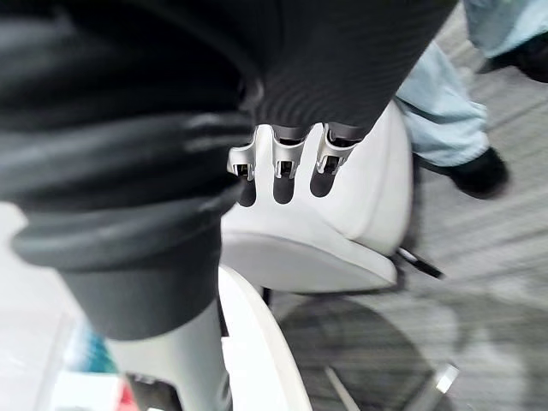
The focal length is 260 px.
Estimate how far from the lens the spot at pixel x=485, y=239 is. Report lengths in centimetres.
About 52.6 cm
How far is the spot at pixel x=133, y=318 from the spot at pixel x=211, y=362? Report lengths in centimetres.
About 2.8 cm
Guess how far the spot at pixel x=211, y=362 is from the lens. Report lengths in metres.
About 0.073 m
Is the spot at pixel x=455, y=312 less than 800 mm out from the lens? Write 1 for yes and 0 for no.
1
